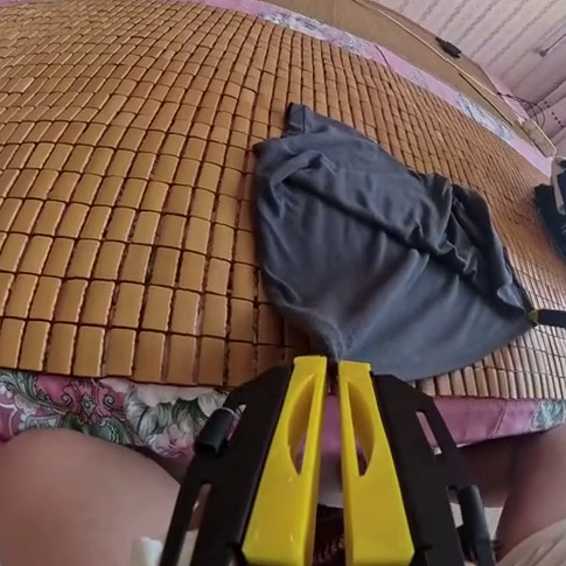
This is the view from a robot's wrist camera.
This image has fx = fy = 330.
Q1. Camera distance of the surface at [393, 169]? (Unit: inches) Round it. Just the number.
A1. 21

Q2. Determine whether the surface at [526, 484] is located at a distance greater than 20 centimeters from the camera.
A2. Yes.

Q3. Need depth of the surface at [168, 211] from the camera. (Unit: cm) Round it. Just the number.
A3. 34

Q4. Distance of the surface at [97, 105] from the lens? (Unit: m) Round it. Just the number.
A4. 0.39

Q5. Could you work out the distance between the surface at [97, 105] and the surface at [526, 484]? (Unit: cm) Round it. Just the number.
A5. 85

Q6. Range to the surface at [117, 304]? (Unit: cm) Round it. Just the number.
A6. 27

